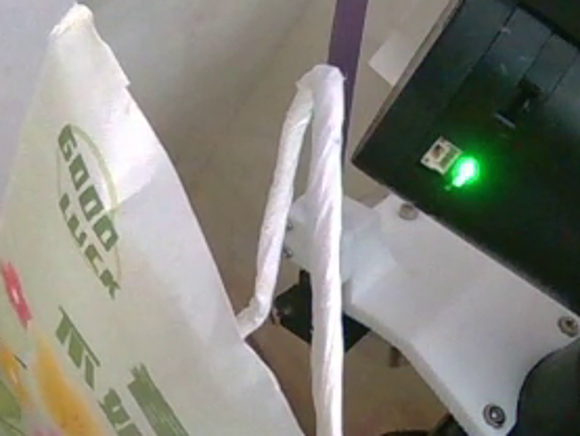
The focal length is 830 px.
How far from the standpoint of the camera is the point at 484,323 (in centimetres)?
21.6

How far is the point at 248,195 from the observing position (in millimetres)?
363

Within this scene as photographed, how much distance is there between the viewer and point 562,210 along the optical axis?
12.5 centimetres

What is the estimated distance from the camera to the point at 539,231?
0.425 feet

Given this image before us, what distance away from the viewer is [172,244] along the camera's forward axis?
0.156 metres

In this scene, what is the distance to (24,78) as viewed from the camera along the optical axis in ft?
1.507

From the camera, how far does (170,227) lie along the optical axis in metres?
0.156

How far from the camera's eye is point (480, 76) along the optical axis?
120 mm

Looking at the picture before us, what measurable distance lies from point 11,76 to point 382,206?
299 millimetres

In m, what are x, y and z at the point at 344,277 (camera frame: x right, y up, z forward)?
(0.014, -0.015, 0.210)

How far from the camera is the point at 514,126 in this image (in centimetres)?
12.1

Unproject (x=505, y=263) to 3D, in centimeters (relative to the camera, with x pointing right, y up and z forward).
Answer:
(3.7, -0.8, 14.0)

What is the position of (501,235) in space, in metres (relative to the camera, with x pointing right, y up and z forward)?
(0.035, -0.003, 0.133)

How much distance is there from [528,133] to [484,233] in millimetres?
21
